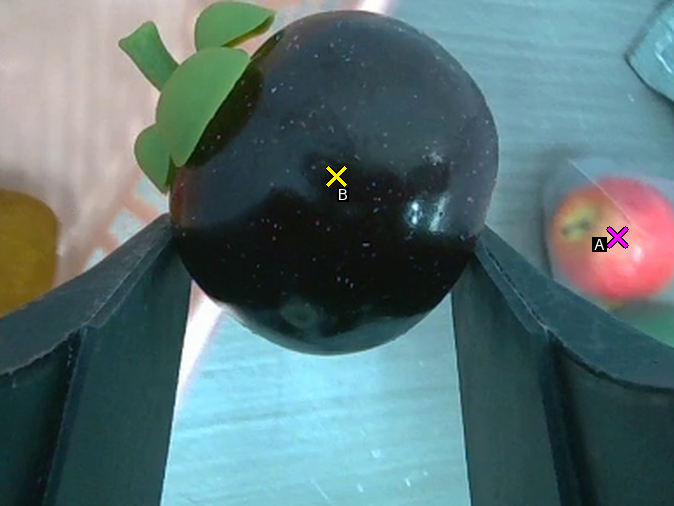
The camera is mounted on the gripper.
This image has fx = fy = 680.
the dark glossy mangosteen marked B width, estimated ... 61 millimetres
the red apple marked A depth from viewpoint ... 416 millimetres
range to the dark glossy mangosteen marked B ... 112 millimetres
